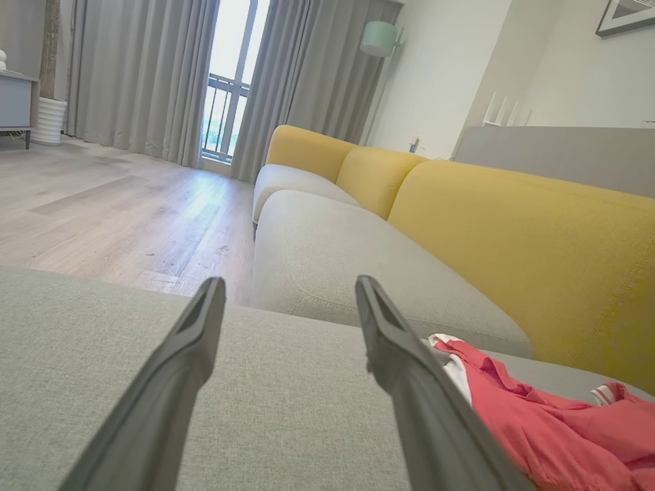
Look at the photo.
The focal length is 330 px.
1. Estimate the distance between the camera and pixel x=20, y=156.
[A] 1.13 m [B] 3.31 m [C] 1.93 m [D] 0.66 m
C
2. Give the 3D distance separating pixel x=19, y=234 and pixel x=20, y=156.
[A] 2.92 m [B] 6.28 m [C] 13.52 m [D] 1.36 m
D
3. Which of pixel x=110, y=101 and pixel x=604, y=306 is at the front, depth-wise?
[A] pixel x=110, y=101 [B] pixel x=604, y=306
B
